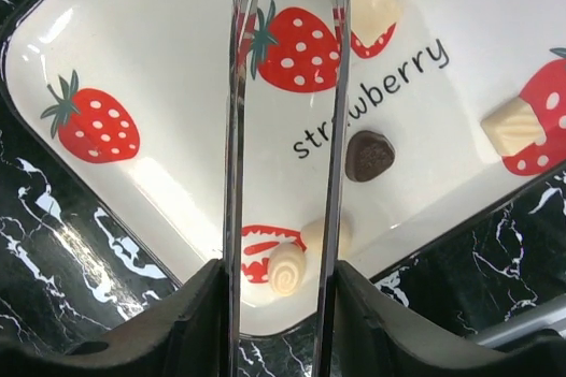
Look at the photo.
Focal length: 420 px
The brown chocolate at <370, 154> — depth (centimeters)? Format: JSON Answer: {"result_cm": 25.5}
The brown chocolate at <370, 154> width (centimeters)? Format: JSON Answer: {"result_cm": 3.1}
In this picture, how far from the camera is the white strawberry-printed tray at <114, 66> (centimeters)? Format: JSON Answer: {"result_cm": 25.5}
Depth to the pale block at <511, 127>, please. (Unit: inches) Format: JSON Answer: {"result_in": 9.8}
